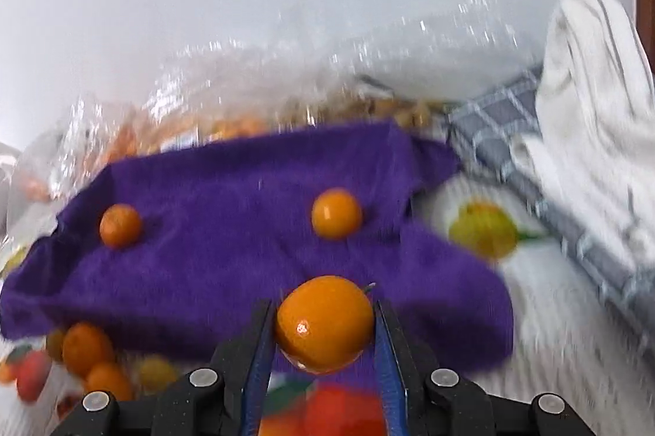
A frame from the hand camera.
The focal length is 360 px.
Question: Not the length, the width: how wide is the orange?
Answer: 31 millimeters

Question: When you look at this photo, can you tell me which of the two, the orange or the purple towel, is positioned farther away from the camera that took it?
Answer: It would be the purple towel.

